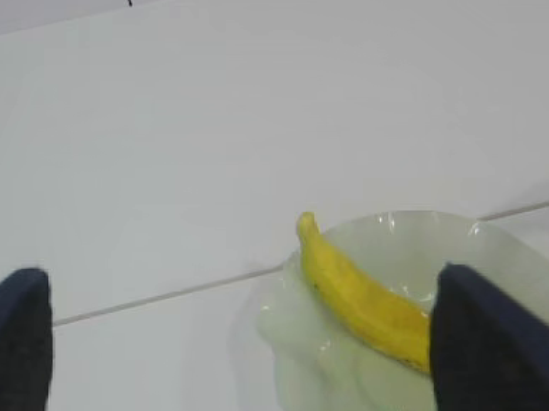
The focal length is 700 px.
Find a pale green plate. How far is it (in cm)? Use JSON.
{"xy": [334, 379], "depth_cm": 50.6}
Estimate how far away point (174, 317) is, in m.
0.58
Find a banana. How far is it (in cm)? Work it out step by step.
Position in the image: (379, 317)
Edges: (341, 321), (375, 281)
Size in the image = √((375 - 341)² + (321 - 281)²) = 52 px
Real size ≈ 3.9 cm
Distance from the camera = focal length × real size / size in the image = 700 × 3.9 / 52 = 52.5 cm
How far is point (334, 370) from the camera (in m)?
0.51
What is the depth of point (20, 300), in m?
0.10
